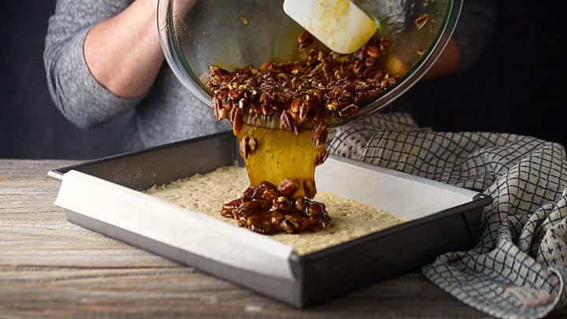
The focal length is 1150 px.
Estimate the distance from the camera to the square metal baking pan at (x=256, y=252). [mm]
=> About 716 millimeters.
Need the closer of the point at (x=134, y=40) and the point at (x=91, y=256) to the camera.
=> The point at (x=91, y=256).
camera to the point at (x=220, y=11) distance pls
[mm]
=> About 883 millimeters.
The point at (x=485, y=158) — depth? [mm]
=> About 928 millimeters.
Estimate the distance that separates the point at (x=485, y=158) and the square metal baking pan at (x=256, y=252). [mm]
=> About 283 millimeters.
Distance, the point at (x=220, y=11) to the point at (x=134, y=40)? [mm]
=> About 162 millimeters.
